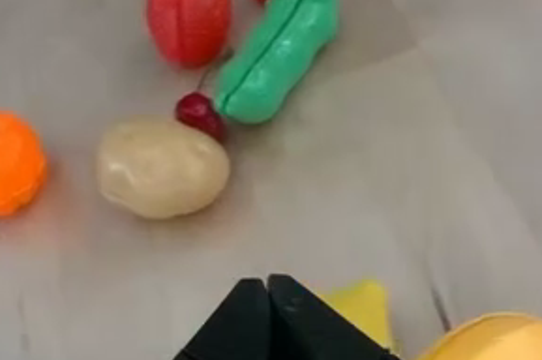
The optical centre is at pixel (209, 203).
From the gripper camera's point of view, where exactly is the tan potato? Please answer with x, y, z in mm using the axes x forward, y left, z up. 243, 20, 17
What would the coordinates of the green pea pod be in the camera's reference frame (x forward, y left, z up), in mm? 267, -37, 76
